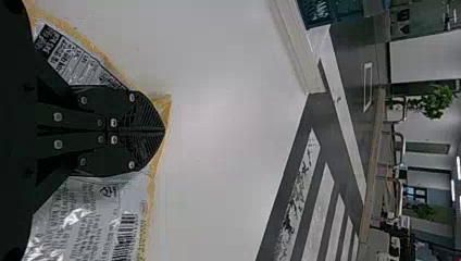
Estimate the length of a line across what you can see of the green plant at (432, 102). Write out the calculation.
Physical size: about 71.7 cm
Opposite edges: (427, 94), (441, 117)
Size in pixels = sqrt((441 - 427)^2 + (117 - 94)^2) = 27 px
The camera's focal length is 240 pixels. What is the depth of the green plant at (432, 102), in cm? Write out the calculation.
Distance = focal length * physical size / size in pixels = 240 * 71.7 / 27 = 637.3 cm
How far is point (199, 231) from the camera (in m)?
0.285
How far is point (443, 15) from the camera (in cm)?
708.4
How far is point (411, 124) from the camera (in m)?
9.761
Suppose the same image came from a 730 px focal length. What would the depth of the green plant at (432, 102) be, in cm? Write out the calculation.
Distance = focal length * physical size / size in pixels = 730 * 71.7 / 27 = 1938.6 cm
